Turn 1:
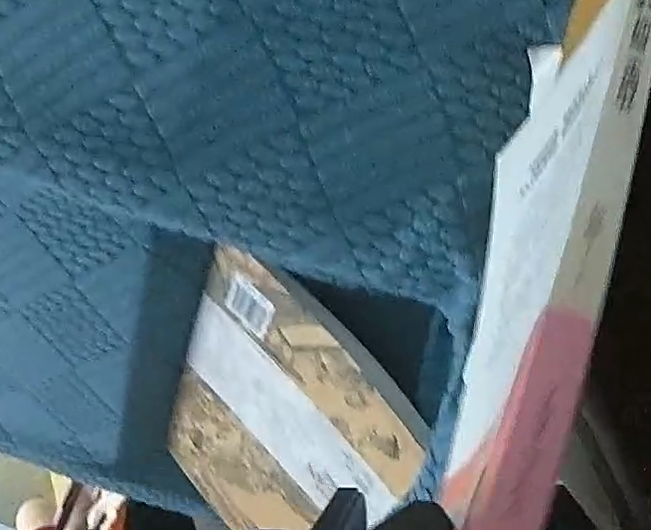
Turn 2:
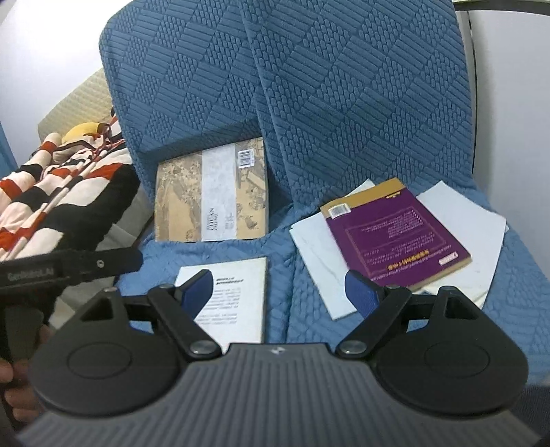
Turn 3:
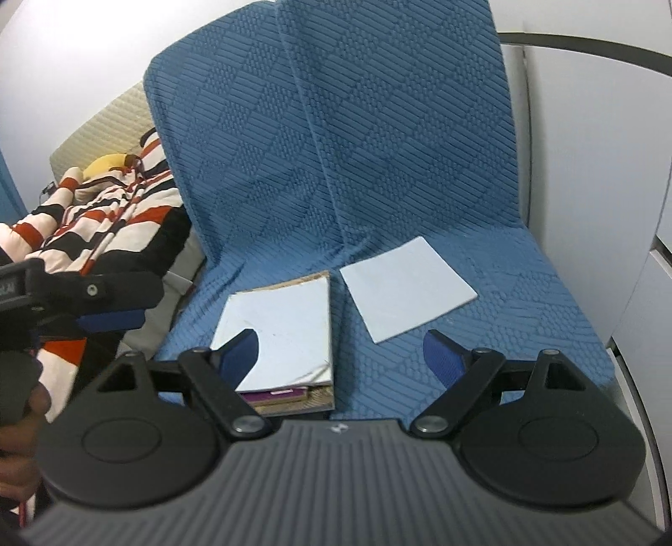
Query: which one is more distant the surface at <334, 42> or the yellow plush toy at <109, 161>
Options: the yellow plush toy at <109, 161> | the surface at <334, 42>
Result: the yellow plush toy at <109, 161>
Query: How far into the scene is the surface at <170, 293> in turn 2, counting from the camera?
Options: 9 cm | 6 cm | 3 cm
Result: 9 cm
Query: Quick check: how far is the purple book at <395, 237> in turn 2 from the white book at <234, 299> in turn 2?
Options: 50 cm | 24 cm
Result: 24 cm
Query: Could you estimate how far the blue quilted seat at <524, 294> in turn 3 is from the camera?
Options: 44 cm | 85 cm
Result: 44 cm
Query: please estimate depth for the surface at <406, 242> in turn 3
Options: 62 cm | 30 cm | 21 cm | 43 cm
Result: 62 cm
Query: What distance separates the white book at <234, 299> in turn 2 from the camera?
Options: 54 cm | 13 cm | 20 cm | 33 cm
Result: 33 cm
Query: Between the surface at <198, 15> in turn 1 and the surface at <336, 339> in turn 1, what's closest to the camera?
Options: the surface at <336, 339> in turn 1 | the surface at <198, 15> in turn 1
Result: the surface at <198, 15> in turn 1
